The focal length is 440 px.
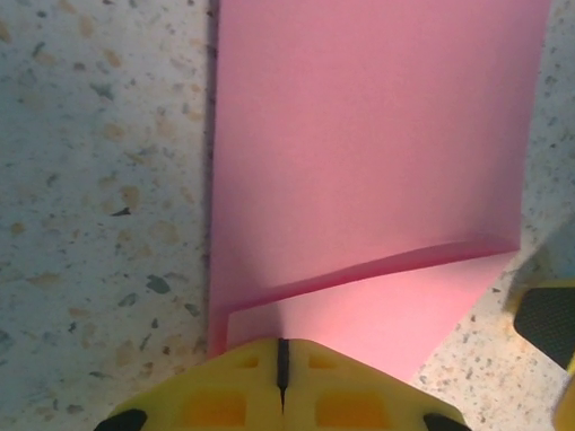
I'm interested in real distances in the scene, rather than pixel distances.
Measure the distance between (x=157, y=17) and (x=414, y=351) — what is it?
0.359 feet

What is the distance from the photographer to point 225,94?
0.08 metres

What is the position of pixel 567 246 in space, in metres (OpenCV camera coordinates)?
(0.100, 0.011, 0.158)

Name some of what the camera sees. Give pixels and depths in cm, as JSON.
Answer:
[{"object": "sheet", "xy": [368, 102], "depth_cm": 9.7}]

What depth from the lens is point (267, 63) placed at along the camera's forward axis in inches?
3.22

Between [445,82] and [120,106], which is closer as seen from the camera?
[120,106]

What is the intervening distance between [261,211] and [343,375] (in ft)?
0.12

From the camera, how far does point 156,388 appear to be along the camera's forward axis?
7.1 cm

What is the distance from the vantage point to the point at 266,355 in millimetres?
83

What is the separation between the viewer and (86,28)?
2.57 inches

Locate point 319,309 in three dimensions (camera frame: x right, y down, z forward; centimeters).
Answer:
(0.8, 2.3, 10.6)

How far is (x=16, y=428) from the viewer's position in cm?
7.8

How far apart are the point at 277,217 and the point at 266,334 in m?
0.03

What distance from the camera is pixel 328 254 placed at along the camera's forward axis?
10.3cm

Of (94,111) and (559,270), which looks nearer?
(94,111)

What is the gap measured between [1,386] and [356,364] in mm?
61

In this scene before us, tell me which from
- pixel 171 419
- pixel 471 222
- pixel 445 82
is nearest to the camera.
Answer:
pixel 171 419

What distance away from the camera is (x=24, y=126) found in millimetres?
65
